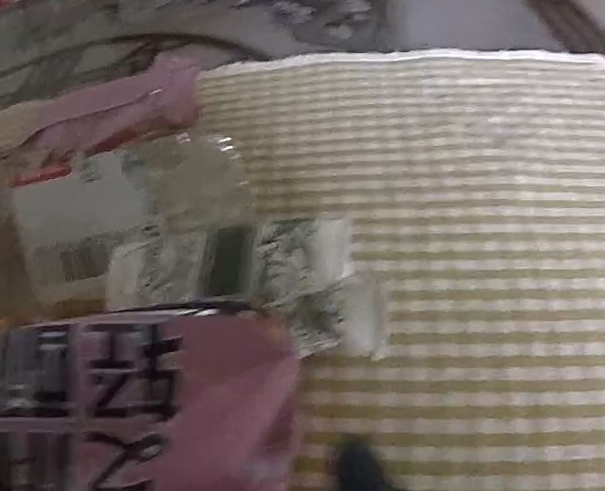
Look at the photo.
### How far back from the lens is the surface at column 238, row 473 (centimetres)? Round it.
9

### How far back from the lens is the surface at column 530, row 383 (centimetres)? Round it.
19

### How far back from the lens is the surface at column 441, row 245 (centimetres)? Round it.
24

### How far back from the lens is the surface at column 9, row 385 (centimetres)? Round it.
9

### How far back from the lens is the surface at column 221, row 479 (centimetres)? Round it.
9

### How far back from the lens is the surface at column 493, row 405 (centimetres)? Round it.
19

